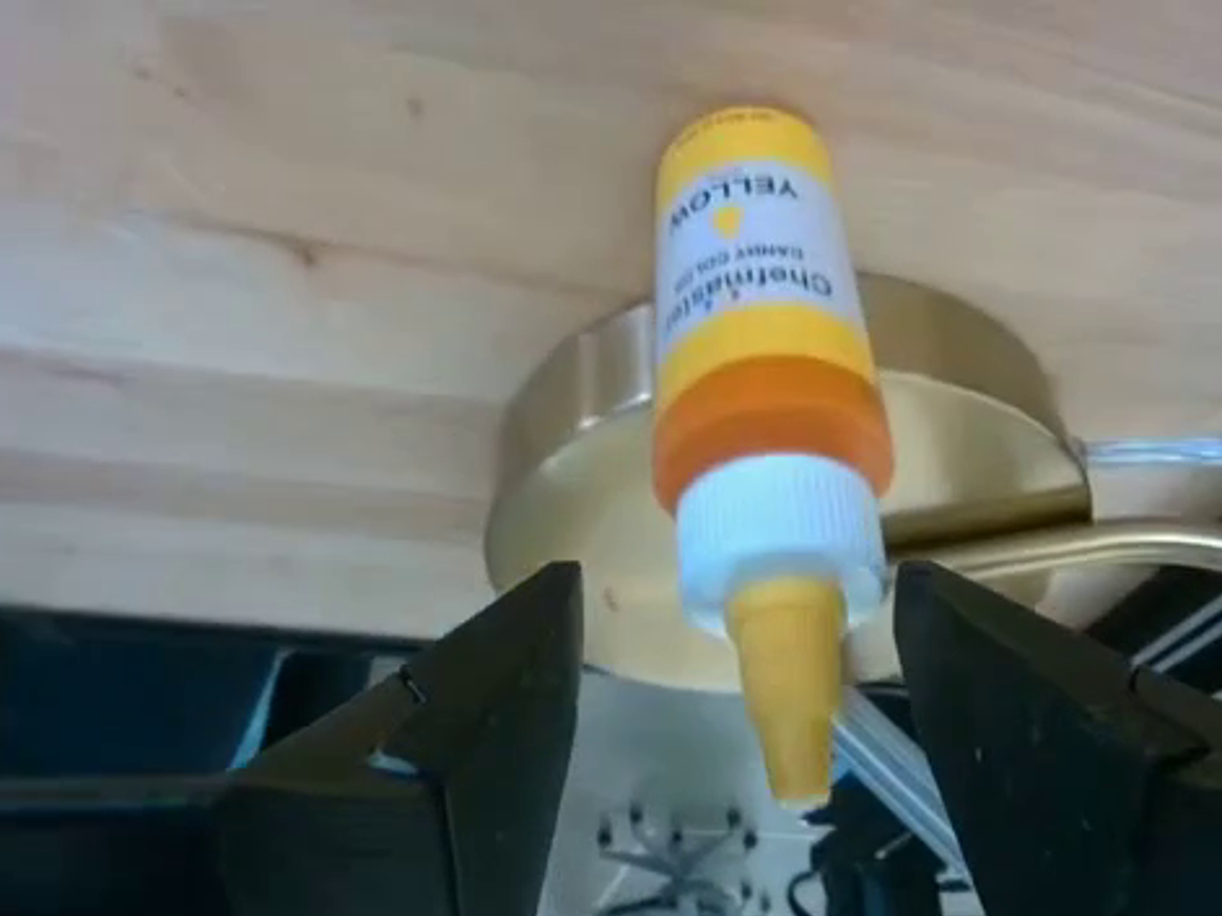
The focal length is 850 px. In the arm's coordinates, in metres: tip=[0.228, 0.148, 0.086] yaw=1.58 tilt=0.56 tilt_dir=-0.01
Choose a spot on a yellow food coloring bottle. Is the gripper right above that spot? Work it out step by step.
Yellow food coloring bottle: at (743, 260)
Spot straight below the gripper: (759, 610)
Error right in the picture ≈ -0.002 m
Error up in the picture ≈ 0.015 m
Picture right, in the arm's axes = (cos(yaw), sin(yaw)) = (cos(1.58), sin(1.58)) = (-0.009, 1.000)
Picture up, in the arm's axes = (-sin(yaw), cos(yaw)) = (-1.000, -0.009)
Move = error right × picture right + error up × picture up = -0.002 × (-0.009, 1.000) + 0.015 × (-1.000, -0.009) = (-0.015, -0.002) m
Target = tip + move = (0.228, 0.148) + (-0.015, -0.002) = (0.213, 0.146) m
Distance to move = √((-0.015)² + (-0.002)²) = 0.015 m
Lined up (within 0.02 m)? 0.015 < 0.02, so yes
